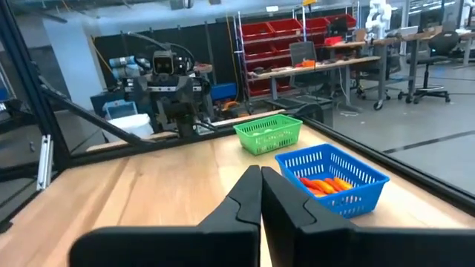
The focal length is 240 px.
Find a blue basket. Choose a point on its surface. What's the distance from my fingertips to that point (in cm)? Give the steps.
Where the fingertips would meet: at (261, 175), depth: about 10.9 cm
Blue basket: at (320, 162), depth: about 45.7 cm
Forward = object depth - fingertip depth = 45.7 - 10.9 = 34.8 cm
Right of the fingertips: about 14.5 cm
Down from the fingertips: about 3.5 cm
Straight-line distance = sqrt(forward^2 + right^2 + down^2) = sqrt(34.8^2 + 14.5^2 + 3.5^2) = 37.9 cm
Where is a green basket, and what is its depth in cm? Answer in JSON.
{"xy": [268, 133], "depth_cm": 57.6}
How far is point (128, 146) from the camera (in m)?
0.746
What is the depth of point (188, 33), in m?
3.806
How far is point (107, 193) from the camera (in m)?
0.519
